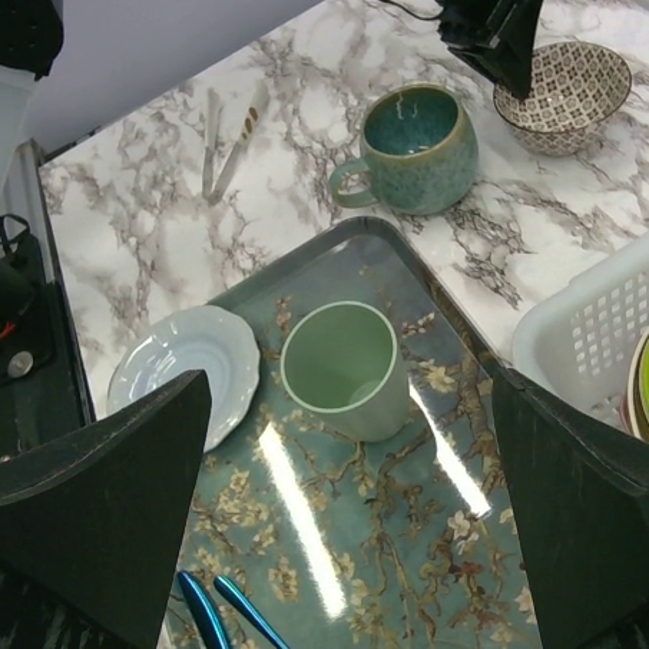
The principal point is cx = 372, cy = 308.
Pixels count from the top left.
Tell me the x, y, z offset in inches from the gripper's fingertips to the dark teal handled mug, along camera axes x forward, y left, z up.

(12.7, -1.7, 5.6)

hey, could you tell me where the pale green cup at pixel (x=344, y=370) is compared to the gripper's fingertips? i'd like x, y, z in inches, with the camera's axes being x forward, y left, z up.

(11.1, 0.6, -1.1)

